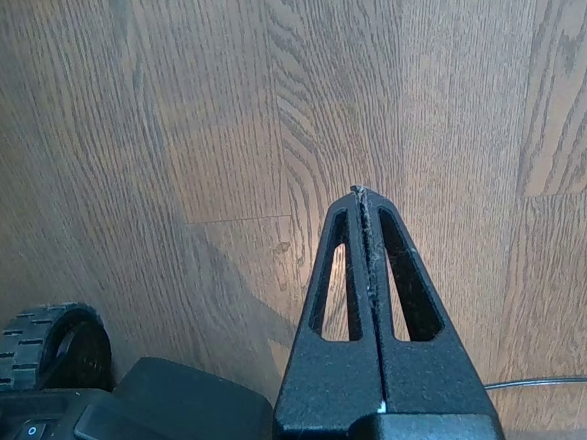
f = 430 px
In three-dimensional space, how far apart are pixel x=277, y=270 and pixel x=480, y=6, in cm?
34.4
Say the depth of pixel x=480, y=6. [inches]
14.9
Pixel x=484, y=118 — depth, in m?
0.417
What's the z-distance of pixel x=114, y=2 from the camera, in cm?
40.7
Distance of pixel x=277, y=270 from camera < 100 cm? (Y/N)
Y
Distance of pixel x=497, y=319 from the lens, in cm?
50.6
